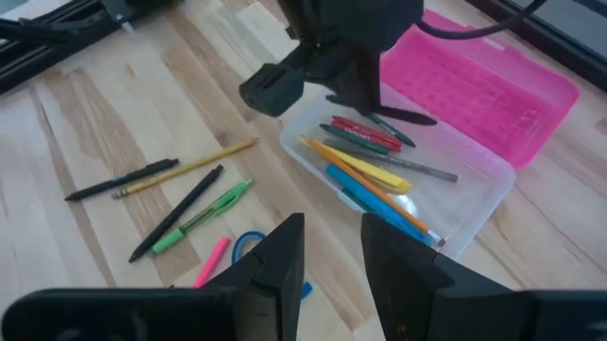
Given point 578,135 and point 119,123, the farther one from the lens is point 119,123.
Measured in 3D, the distance from point 470,133 to point 119,123 is 44.8 cm.
Measured point to point, point 346,231 and point 536,186 are 20.9 cm apart.
The z-distance from the camera to point 125,33 is 48.6 cm.
Relative to the camera, point 177,73 sits at a depth of 44.1 cm.
distance from point 578,135 to point 177,73 is roughly 51.0 cm
